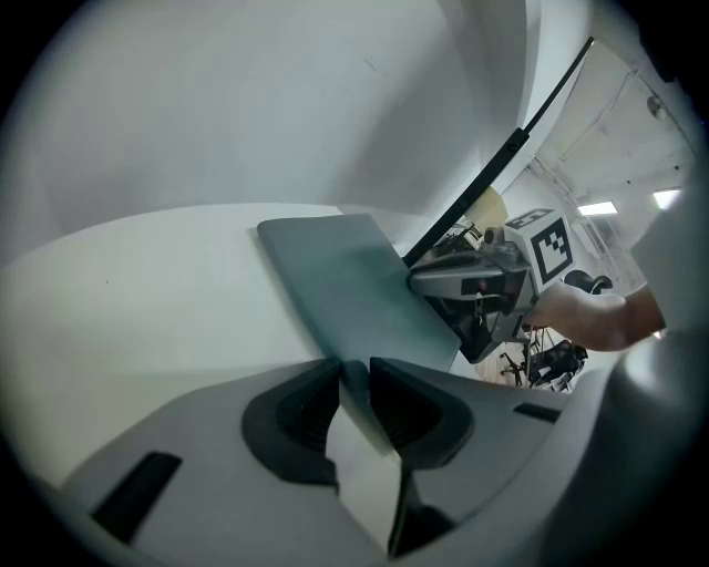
[request] What's the z-distance of the surface at 312,264 from the camera?
[reply] 14.0 centimetres
[request] Please tell me the depth of the surface at 276,367 as seen from the camera.
[reply] 9.3 centimetres
[request] The surface at 331,141 or the surface at 346,259, which one's closer?
[reply] the surface at 346,259
[request] Which sits closer to the camera, the surface at 306,385 or the surface at 472,348, in this frame?
[reply] the surface at 306,385
[request] Could you estimate how far the surface at 315,292 is from the camera?
[reply] 12.8 centimetres
[request] Between the surface at 346,259 and the surface at 331,141, how far is it?
[reply] 37.2 centimetres
